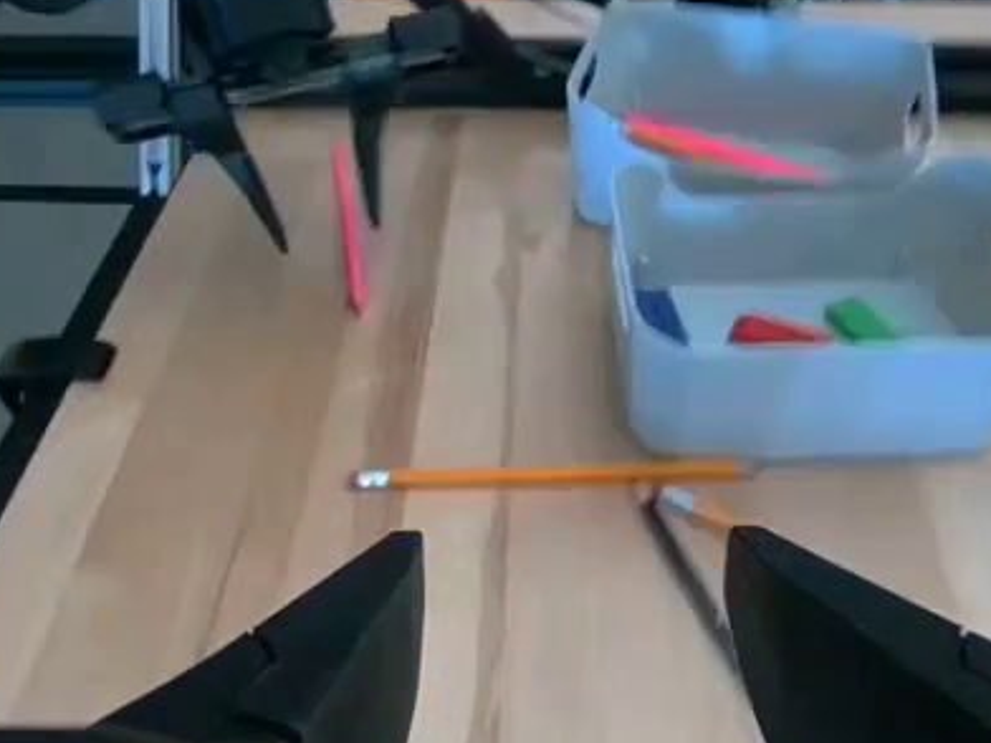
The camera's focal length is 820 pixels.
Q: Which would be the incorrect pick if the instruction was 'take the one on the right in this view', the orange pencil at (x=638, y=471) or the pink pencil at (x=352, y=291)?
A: the pink pencil
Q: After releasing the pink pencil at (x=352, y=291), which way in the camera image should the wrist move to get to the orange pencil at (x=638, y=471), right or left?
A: right
